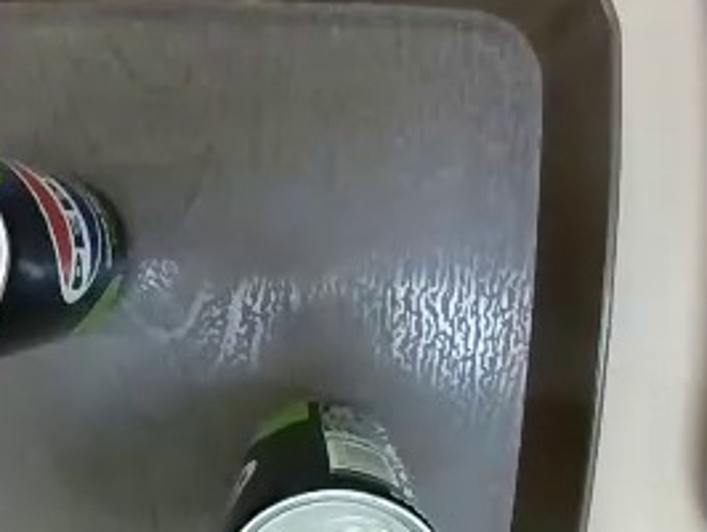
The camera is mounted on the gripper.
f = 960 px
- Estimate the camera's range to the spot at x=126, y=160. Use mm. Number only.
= 297
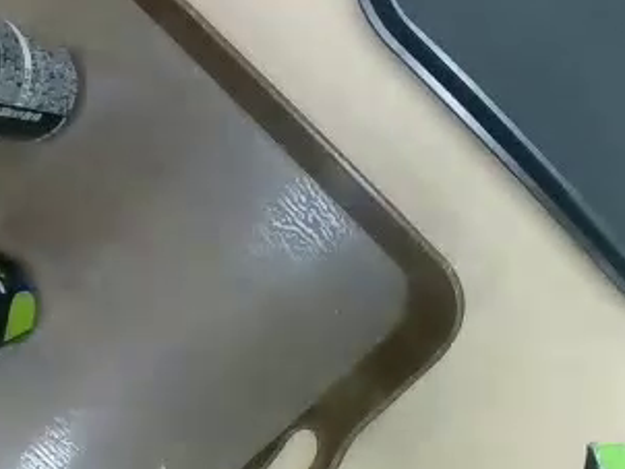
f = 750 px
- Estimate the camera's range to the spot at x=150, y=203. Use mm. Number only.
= 347
